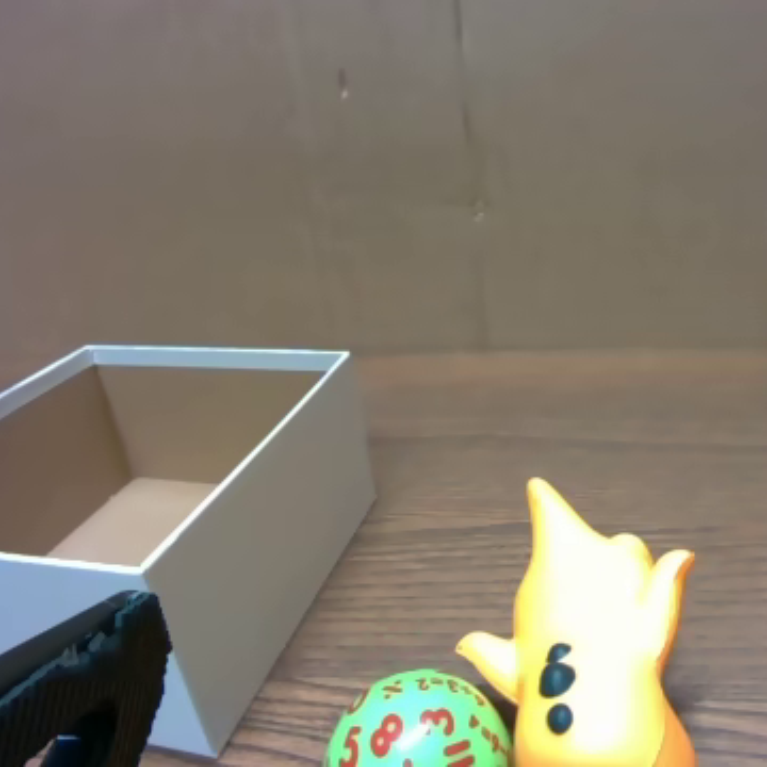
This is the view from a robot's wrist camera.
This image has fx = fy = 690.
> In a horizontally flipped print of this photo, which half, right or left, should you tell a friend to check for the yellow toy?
Left
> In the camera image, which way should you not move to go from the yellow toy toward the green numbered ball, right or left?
Right
